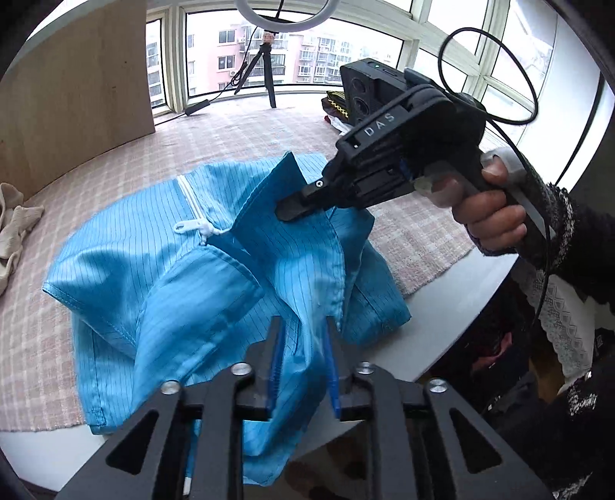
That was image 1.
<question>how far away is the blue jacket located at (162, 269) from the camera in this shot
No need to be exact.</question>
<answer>Maybe 16 centimeters.</answer>
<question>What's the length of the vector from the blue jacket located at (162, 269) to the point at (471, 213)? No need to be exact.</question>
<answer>About 22 centimeters, straight-line.</answer>
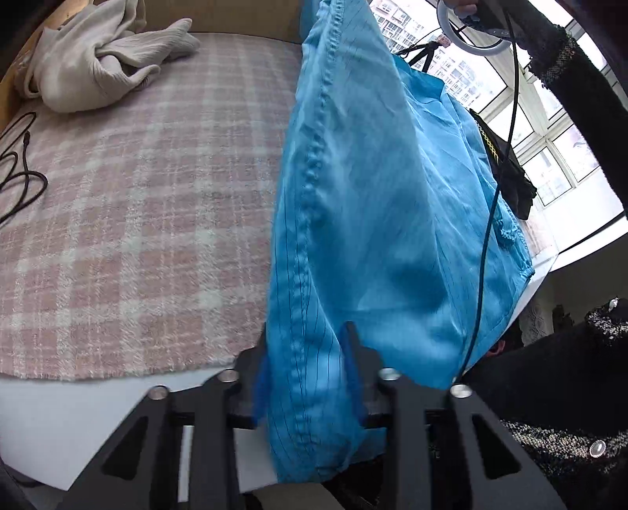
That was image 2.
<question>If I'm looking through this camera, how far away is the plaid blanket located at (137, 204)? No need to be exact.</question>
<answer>I'd estimate 12 centimeters.</answer>
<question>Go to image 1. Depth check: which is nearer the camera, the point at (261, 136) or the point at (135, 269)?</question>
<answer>I'd say the point at (135, 269).</answer>
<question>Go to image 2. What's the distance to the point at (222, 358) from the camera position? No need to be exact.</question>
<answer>Close to 11 centimeters.</answer>
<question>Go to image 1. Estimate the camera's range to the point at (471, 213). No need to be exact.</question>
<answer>I'd say 12 centimeters.</answer>
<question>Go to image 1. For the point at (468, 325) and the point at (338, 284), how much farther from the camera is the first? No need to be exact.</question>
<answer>It's 8 centimeters farther away.</answer>
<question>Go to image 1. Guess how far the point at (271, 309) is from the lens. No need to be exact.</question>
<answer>Roughly 16 centimeters.</answer>
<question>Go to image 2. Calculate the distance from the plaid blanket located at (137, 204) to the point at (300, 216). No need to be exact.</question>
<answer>Straight line: 11 centimeters.</answer>
